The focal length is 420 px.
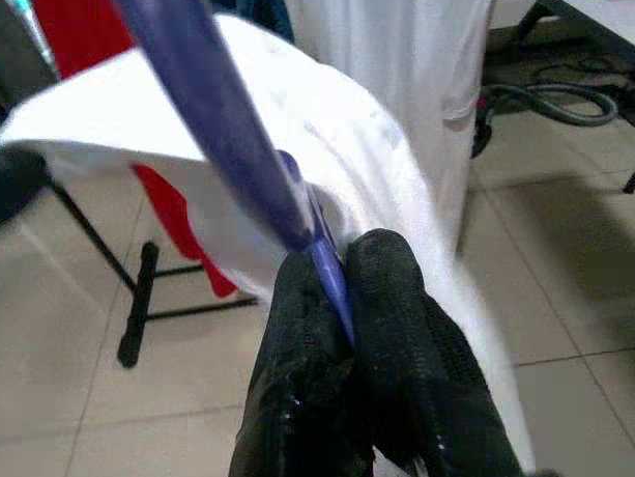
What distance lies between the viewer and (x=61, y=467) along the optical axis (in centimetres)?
79.5

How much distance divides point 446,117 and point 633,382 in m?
0.760

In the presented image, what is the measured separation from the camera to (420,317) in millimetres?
63

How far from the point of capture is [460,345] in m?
0.061

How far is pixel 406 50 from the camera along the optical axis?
2.012 feet

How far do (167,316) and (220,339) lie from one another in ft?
0.451

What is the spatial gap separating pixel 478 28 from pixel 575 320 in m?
0.800

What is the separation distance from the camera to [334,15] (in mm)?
626

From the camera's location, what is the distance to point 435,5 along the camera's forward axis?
56.4 centimetres

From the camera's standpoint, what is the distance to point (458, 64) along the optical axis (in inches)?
23.14

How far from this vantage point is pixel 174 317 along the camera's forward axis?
3.122 feet

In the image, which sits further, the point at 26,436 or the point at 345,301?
the point at 26,436

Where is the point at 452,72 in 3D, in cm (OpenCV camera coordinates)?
(19.6, -24.2, 59.9)

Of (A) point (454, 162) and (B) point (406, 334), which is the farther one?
(A) point (454, 162)

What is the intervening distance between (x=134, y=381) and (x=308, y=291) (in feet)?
3.035

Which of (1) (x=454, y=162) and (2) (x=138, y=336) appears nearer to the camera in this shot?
(1) (x=454, y=162)

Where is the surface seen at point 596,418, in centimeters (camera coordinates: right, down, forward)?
(57.4, 37.0, 85.7)
